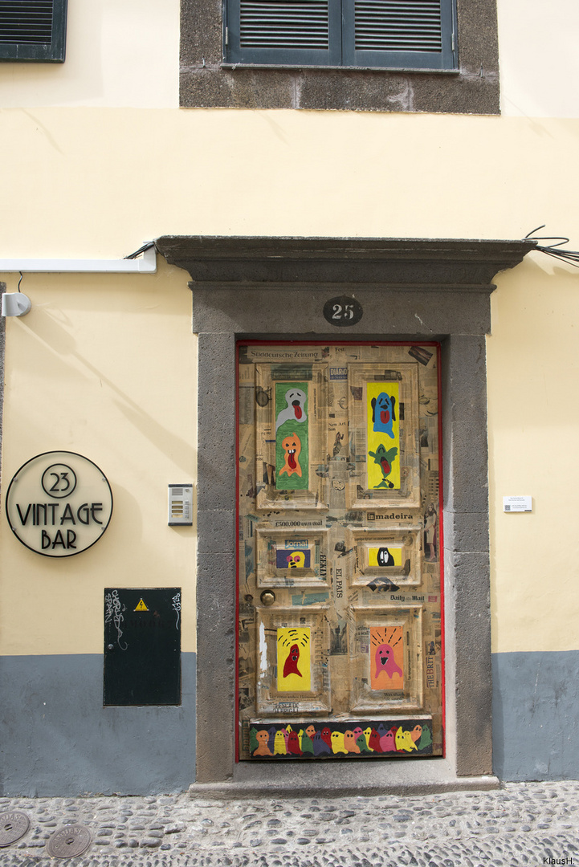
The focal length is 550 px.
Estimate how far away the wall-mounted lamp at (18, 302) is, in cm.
339.5
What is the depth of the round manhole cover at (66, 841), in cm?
291.6
